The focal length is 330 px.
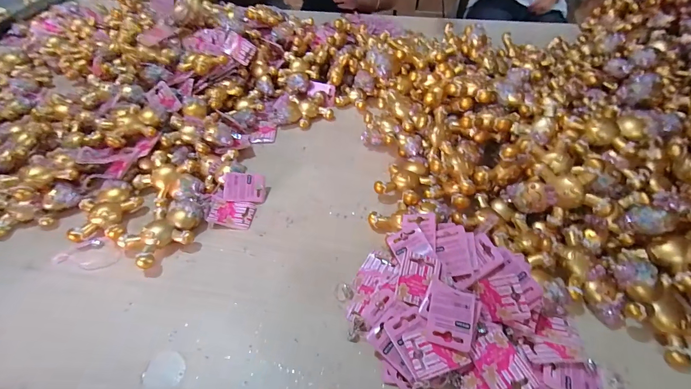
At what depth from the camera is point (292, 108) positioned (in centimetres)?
67.2

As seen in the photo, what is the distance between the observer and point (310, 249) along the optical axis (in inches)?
18.46

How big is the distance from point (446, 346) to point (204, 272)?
1.028 ft

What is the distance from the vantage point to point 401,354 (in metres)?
0.343

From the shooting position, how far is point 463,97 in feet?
1.925

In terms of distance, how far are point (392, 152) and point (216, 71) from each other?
0.417 m

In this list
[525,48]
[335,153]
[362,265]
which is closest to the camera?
[362,265]

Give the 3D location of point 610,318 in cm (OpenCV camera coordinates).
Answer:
(31.4, 14.7, 39.3)

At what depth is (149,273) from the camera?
0.446 metres

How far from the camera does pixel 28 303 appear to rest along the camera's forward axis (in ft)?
1.396

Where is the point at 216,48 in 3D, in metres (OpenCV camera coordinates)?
(-0.285, -0.323, 0.729)

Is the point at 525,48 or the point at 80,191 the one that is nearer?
the point at 80,191

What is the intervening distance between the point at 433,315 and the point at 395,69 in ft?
1.683

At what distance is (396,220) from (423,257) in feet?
0.260

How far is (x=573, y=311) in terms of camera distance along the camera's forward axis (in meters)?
0.403

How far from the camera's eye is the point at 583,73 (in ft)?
2.300

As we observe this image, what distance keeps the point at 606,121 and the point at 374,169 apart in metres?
0.342

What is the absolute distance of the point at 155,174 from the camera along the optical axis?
0.529 m

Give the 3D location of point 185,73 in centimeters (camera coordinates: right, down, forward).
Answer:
(-33.5, -25.4, 69.2)

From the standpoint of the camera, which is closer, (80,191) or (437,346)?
(437,346)

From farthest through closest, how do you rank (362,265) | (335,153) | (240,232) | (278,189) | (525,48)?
1. (525,48)
2. (335,153)
3. (278,189)
4. (240,232)
5. (362,265)

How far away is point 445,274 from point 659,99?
532mm
